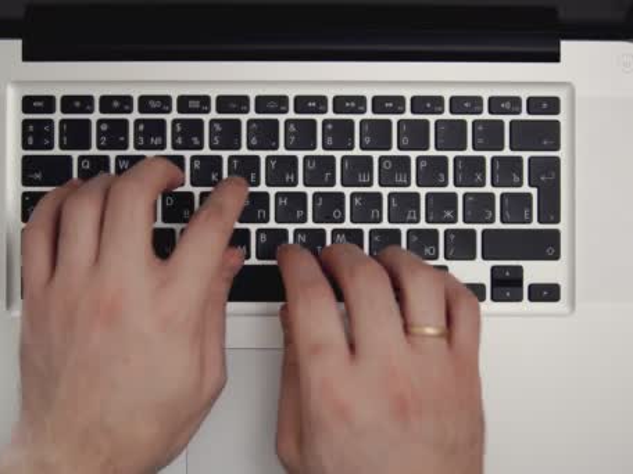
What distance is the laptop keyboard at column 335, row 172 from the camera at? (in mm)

445 mm

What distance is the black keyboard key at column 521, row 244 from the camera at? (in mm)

443 mm

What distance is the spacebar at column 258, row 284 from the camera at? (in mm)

443 mm

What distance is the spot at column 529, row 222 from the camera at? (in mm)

444 mm

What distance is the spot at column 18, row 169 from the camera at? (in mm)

447 mm

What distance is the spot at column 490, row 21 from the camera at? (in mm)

448 mm

